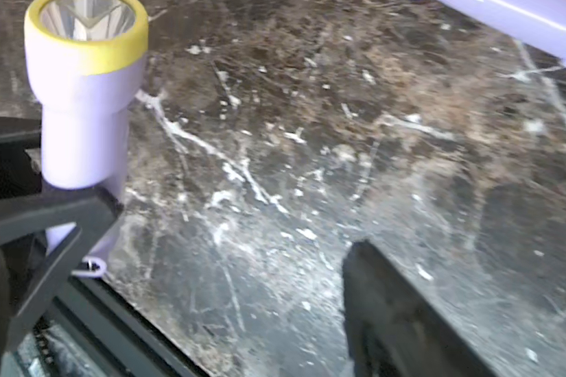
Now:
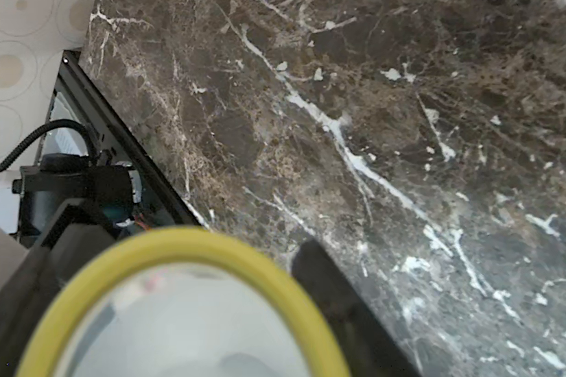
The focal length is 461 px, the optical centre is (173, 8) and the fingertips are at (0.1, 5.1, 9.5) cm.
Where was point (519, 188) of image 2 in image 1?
[279, 115]
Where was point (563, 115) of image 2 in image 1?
[300, 55]
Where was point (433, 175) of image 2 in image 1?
[226, 122]
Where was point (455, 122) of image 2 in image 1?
[238, 77]
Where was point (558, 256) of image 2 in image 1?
[305, 157]
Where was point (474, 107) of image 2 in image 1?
[248, 62]
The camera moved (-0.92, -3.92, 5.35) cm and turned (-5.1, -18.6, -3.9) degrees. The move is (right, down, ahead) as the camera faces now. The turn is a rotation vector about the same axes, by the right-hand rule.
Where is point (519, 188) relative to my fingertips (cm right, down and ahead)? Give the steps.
In image 1: (279, 115)
Lens distortion: small
Corrected for the turn = (279, 115) rotated by (5.1, 18.6, 3.9) degrees = (444, 97)
Disparity in y = 97 − 188 = -91 px
Pixels from centre = 97 − 8 = 89 px
Depth = (focal length × move down − pixels from centre × move ahead) ÷ disparity = (461 × (-3.92) − 89 × 5.35) ÷ (-91) = (-1807.12 − 476.15) ÷ (-91) = -2283.27 ÷ (-91) = 25.1 cm
Right of the camera ≈ 18.9 cm
Down from the camera ≈ 9.2 cm
Offset = (right, down, depth) − fingertips = (18.9, 9.2, 25.1) − (0.1, 5.1, 9.5) = (18.8, 4.1, 15.6) cm
Would closing now pinch that exact spot? no
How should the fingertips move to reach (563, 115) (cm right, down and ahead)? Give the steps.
In image 1: (300, 55)
Lens distortion: small
Corrected for the turn = (300, 55) rotated by (5.1, 18.6, 3.9) degrees = (479, 33)
Disparity in x = 479 − 563 = -84 px
Pixels from centre = 479 − 173 = 306 px
Depth = (focal length × move right − pixels from centre × move ahead) ÷ disparity = (461 × (-0.92) − 306 × 5.35) ÷ (-84) = (-424.12 − 1637.1) ÷ (-84) = -2061.22 ÷ (-84) = 24.5 cm
Right of the camera ≈ 20.8 cm
Down from the camera ≈ 5.3 cm
Offset = (right, down, depth) − fingertips = (20.8, 5.3, 24.5) − (0.1, 5.1, 9.5) = (20.7, 0.2, 15.0) cm
Would closing now pinch that exact spot? no
